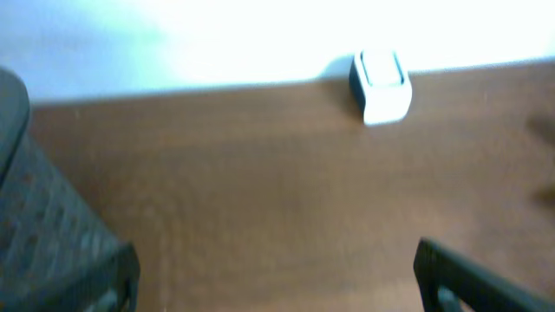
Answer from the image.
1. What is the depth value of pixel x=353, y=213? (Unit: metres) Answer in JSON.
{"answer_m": 0.438}
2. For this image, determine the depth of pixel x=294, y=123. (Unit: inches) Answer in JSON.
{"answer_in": 21.5}
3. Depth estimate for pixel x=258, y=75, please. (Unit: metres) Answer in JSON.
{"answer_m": 0.597}
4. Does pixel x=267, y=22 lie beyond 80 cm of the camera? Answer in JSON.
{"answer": false}
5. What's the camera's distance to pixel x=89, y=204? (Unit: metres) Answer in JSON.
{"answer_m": 0.447}
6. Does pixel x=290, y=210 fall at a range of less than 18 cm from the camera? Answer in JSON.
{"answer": false}
